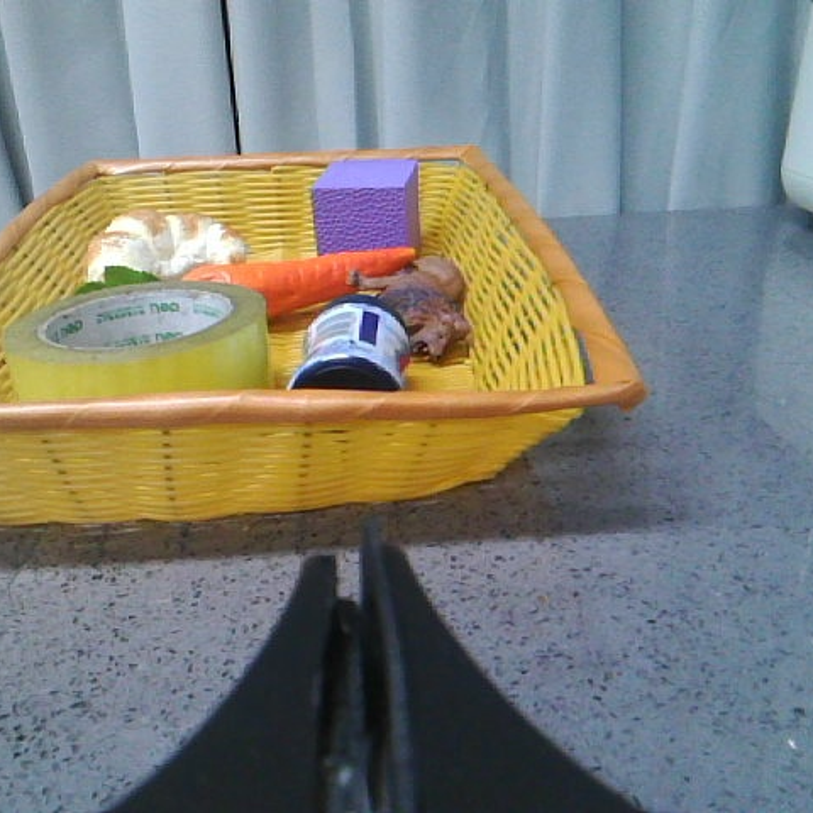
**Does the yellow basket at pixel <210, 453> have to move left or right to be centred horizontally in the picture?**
Right.

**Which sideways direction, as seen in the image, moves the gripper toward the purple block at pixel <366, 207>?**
Right.

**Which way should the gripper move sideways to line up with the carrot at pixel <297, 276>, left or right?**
Left.

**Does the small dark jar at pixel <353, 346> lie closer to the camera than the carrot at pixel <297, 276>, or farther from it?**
Closer.

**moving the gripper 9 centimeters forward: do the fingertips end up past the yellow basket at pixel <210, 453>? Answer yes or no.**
No.

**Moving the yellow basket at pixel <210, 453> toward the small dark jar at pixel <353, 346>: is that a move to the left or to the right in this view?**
Right.

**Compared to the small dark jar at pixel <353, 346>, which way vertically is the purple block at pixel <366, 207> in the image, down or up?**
Up.

